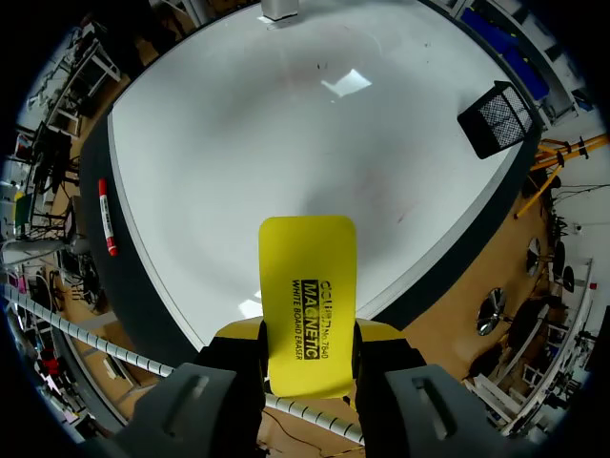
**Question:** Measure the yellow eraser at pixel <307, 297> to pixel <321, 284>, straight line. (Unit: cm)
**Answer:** 0.9

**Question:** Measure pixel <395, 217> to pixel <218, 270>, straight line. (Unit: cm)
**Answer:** 19.1

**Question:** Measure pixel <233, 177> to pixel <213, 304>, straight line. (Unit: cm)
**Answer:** 13.9

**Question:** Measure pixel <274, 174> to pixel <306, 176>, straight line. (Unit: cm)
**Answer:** 3.3

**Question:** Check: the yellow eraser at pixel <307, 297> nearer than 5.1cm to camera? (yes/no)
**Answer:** No.

